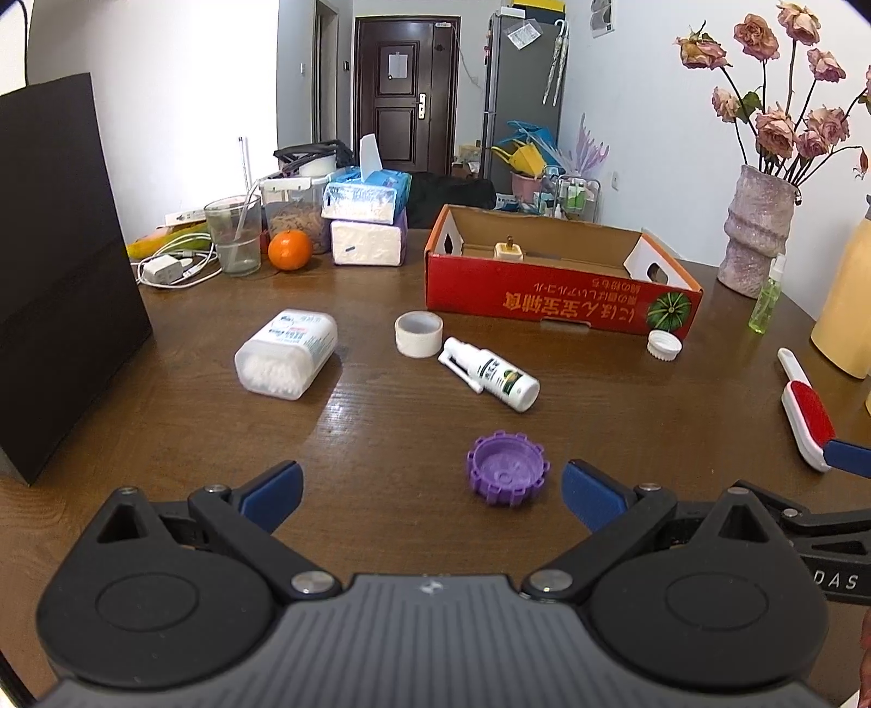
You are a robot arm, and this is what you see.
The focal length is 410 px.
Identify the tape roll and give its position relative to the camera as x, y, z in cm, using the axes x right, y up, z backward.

(-1.4, 2.7, -36.8)

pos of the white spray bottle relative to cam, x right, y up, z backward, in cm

(4.8, -0.8, -32.6)

